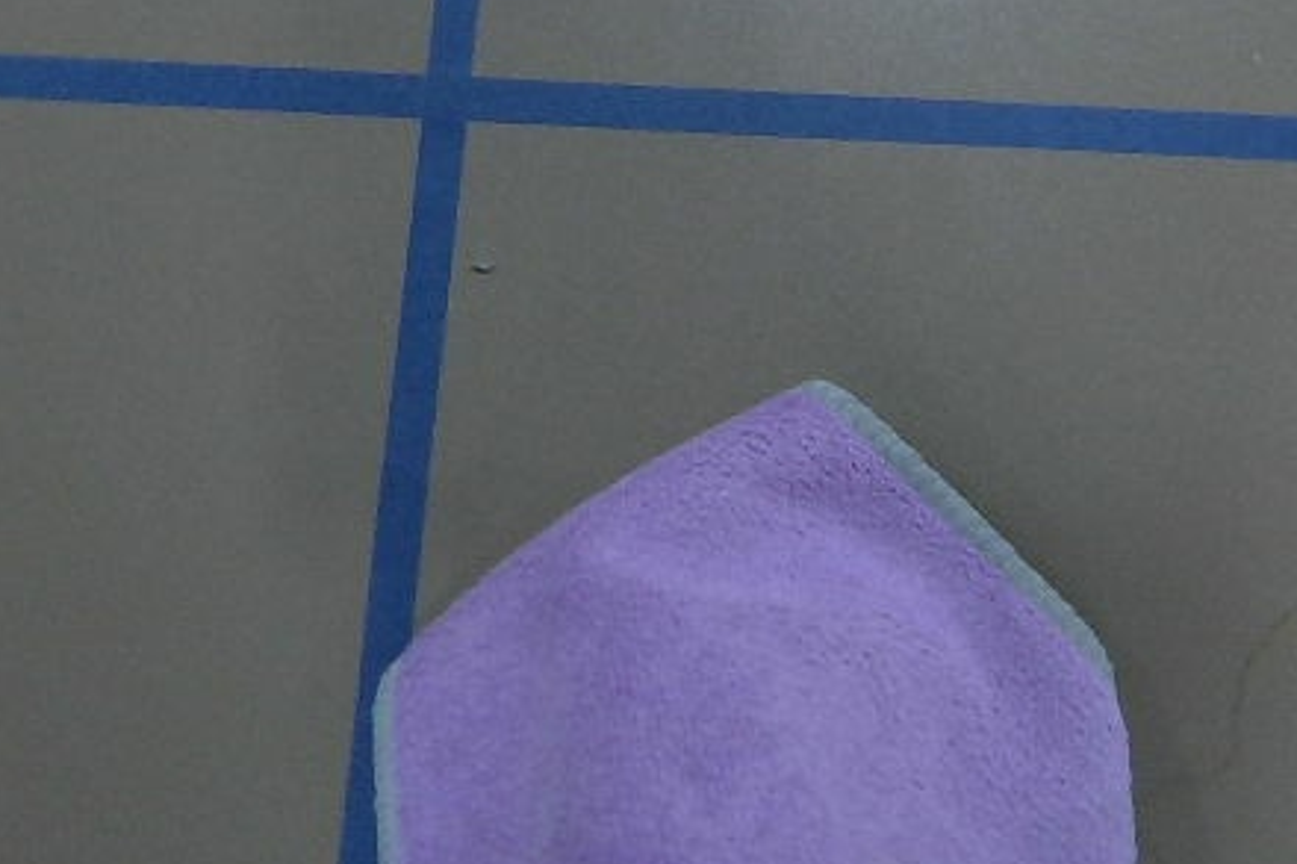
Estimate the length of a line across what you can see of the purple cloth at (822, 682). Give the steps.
True size ≈ 14.2 cm
Endpoints: (384, 682), (1109, 682)
Size in the image = 1109 − 384 = 725 px
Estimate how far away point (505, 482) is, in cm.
28.7
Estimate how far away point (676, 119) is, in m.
0.301
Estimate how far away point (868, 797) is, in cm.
22.9
